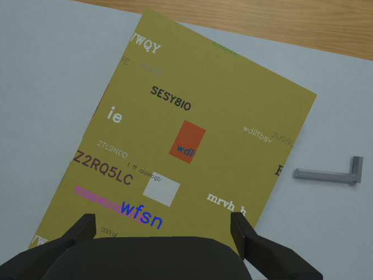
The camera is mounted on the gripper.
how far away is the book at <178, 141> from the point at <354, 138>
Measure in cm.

My estimate is 17.9 centimeters.

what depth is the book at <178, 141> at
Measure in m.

The camera is 0.202 meters from the book at <178, 141>.

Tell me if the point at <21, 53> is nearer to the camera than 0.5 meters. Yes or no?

Yes

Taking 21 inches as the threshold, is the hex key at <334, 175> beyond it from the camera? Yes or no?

No

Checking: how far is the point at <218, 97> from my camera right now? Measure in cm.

Depth: 20.5 centimeters.

